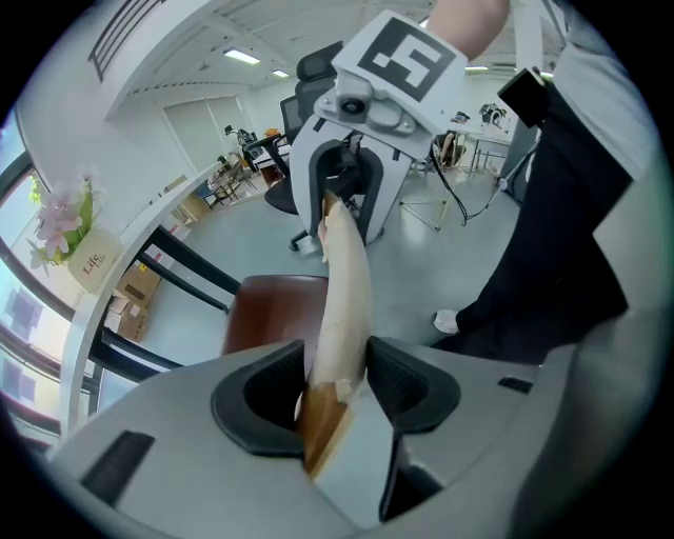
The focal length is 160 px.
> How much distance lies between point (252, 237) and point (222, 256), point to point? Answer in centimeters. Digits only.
36.1
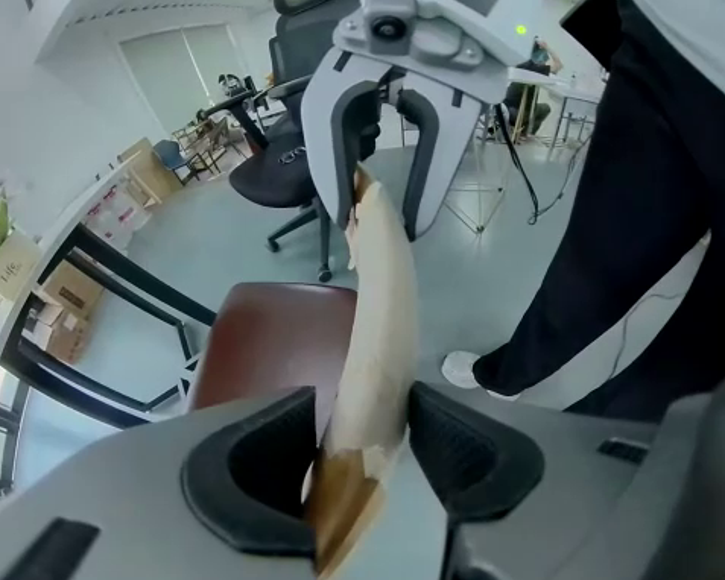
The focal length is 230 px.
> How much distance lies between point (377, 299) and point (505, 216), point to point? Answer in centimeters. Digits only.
124.6
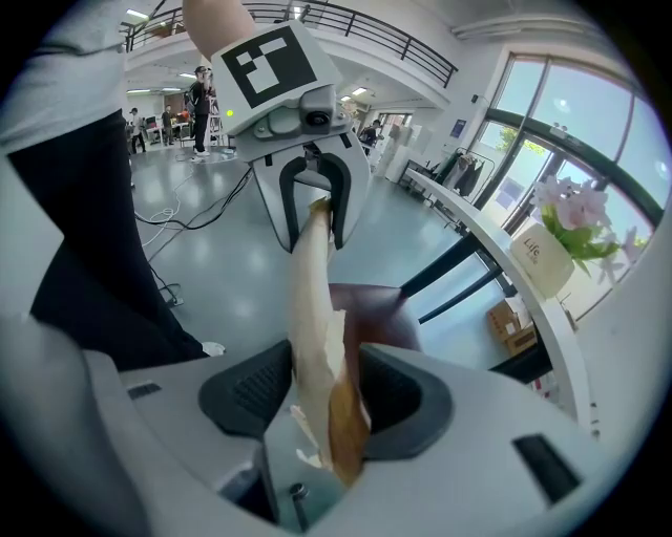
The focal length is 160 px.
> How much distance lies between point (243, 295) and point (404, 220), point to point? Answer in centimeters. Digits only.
230.4
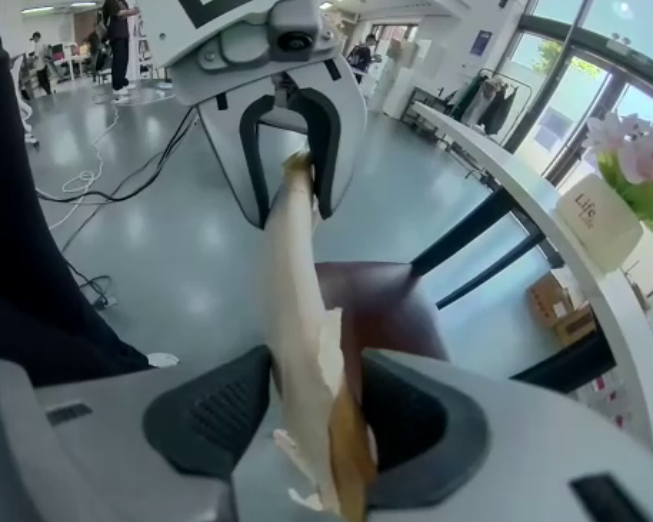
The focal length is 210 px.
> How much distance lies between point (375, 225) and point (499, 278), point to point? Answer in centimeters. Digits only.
111.3
